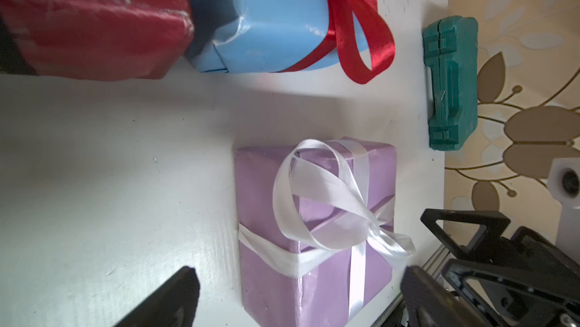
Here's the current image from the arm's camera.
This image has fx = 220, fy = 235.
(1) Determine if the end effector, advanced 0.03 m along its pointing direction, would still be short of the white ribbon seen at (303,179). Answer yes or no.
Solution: Yes.
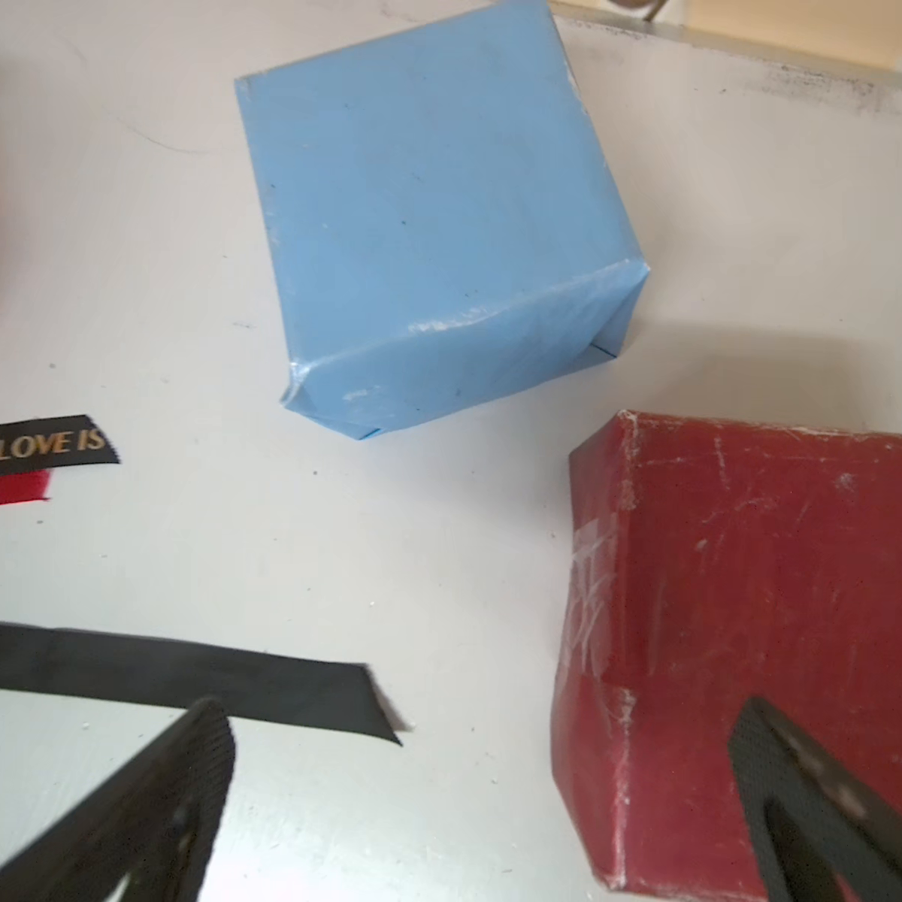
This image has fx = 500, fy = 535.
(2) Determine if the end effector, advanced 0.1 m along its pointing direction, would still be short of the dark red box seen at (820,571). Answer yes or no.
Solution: No.
